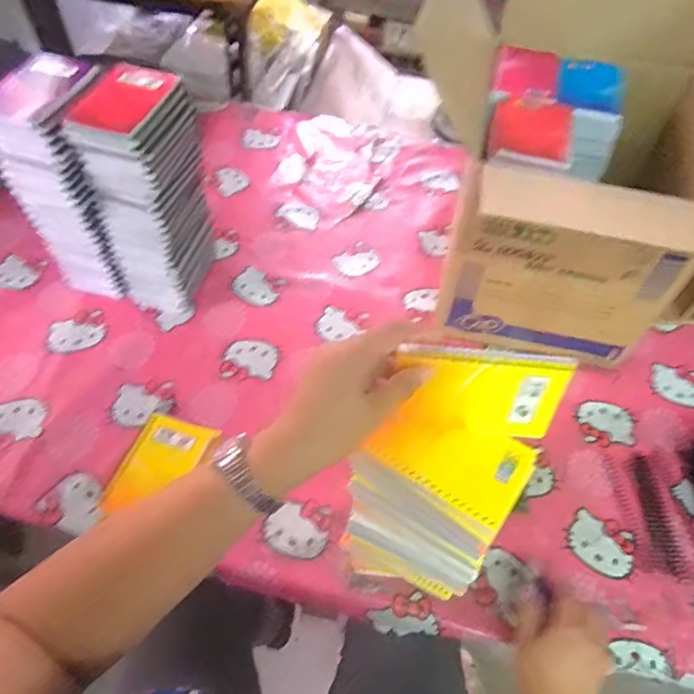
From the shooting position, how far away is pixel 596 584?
1.949 ft

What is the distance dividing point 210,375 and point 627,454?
583 millimetres

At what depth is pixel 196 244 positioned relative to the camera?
0.798 m

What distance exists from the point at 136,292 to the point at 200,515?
52.7cm

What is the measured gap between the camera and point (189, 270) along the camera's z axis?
31.35 inches

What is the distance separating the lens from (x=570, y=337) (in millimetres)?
743

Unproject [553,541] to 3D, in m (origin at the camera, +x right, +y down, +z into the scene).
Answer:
(0.253, 0.238, 0.623)

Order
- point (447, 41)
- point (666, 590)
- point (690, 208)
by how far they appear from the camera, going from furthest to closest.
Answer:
1. point (447, 41)
2. point (666, 590)
3. point (690, 208)

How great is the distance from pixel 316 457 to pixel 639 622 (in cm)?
46.7

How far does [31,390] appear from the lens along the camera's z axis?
0.717 metres

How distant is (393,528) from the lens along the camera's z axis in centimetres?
49.6

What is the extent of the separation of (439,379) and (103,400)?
0.508 m

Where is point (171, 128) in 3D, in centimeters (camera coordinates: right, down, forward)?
(-21.2, -26.3, 66.6)

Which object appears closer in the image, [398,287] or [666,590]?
[666,590]

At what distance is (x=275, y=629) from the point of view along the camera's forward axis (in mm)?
929

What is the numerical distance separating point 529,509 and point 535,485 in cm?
4.0

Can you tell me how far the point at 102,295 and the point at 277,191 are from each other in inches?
14.50

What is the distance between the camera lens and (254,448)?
1.167 feet

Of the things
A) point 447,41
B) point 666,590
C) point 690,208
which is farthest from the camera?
point 447,41

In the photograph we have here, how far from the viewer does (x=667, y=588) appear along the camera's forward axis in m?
0.587

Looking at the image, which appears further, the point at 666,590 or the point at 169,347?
the point at 169,347

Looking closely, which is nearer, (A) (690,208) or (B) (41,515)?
(A) (690,208)

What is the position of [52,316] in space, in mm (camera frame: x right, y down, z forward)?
(-429, -42, 789)
